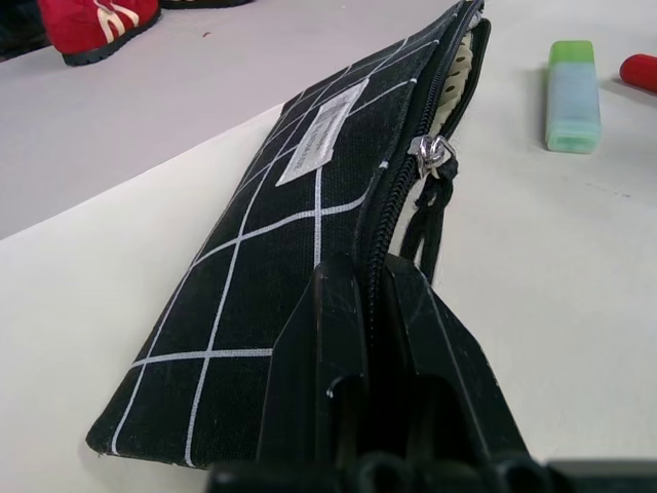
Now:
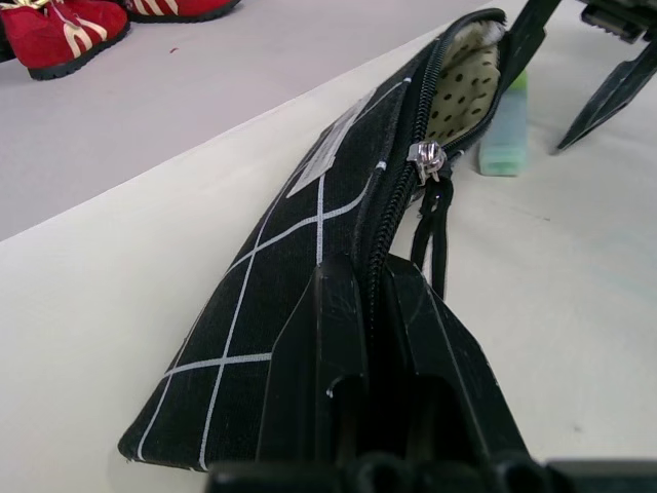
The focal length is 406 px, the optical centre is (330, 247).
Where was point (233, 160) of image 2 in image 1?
hidden
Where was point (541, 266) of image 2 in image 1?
[628, 246]
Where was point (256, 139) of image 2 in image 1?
hidden
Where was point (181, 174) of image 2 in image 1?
[222, 153]
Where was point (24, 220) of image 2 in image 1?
[63, 201]
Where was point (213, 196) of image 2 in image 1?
hidden
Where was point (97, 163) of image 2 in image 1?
[134, 145]
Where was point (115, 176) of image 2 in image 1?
[153, 156]
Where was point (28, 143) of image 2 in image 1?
[64, 126]
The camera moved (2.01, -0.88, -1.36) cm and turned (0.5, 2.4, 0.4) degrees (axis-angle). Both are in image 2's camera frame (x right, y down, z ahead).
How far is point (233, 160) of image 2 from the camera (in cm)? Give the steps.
Match in image 1: hidden, so can't triangulate
Depth ~ 29.0 cm
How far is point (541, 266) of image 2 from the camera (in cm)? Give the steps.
Match in image 1: (628, 246)
Lens distortion: small
Corrected for the turn = (628, 246) rotated by (-0.5, -2.4, -0.4) degrees = (603, 248)
Shift in x = 603 - 541 = 62 px
Pixels from centre = 603 - 330 = 273 px
Depth = (focal length * move right - pixels from centre * move ahead) / shift = (406 * 2.01 - 273 * (-1.36)) / 62 = (816.06 - (-371.28)) / 62 = 1187.34 / 62 = 19.2 cm
